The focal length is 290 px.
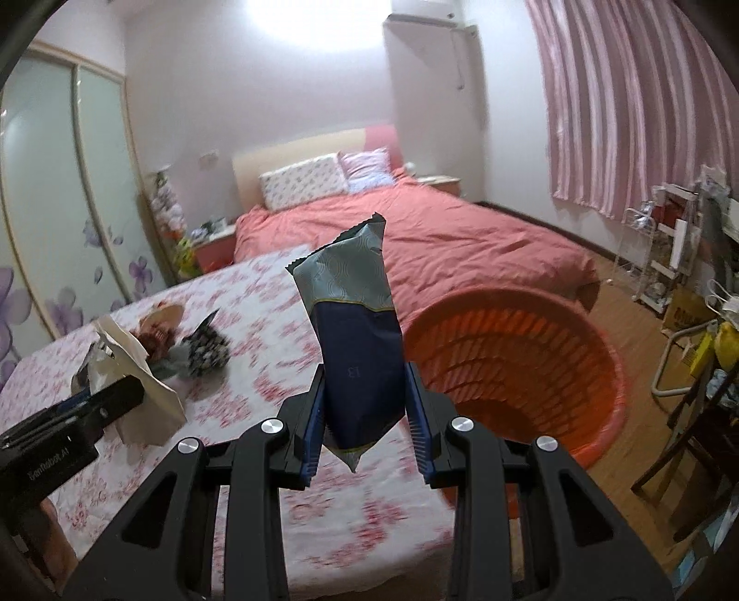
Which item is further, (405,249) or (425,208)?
(425,208)

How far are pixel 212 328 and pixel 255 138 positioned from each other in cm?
225.7

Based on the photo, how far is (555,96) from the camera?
59.04 inches

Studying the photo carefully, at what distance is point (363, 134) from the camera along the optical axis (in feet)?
7.105

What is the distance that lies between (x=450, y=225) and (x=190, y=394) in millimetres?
1237

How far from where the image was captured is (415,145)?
7.955 feet

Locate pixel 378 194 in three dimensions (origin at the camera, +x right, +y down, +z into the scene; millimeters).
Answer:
(59, -757, 1960)

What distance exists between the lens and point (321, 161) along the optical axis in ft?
6.768

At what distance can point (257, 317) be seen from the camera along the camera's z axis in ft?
1.182

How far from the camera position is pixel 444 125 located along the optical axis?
2405 mm

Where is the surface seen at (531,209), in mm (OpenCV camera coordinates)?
(1576, -883, 2368)

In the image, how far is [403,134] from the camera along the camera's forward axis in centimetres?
233.5

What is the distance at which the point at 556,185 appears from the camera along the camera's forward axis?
1935 millimetres

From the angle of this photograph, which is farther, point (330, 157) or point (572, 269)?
point (330, 157)

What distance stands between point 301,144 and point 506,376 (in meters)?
2.291

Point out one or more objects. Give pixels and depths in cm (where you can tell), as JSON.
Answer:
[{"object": "red bed", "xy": [439, 240], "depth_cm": 113.3}, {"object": "wire rack", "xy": [669, 249]}, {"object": "orange basket", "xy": [531, 370], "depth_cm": 35.0}]

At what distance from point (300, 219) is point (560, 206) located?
2176mm

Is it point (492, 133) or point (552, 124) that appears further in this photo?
point (492, 133)
